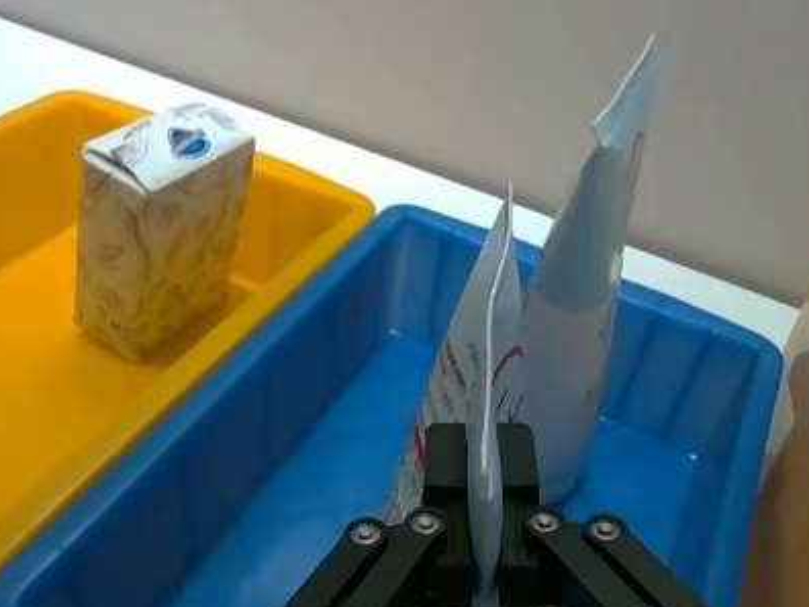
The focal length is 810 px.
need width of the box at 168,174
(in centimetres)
Approximately 6.1 centimetres

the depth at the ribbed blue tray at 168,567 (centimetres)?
Approximately 25.1 centimetres

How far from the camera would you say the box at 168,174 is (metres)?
Approximately 0.277 metres

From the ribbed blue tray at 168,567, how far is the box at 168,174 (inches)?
Approximately 5.2 inches

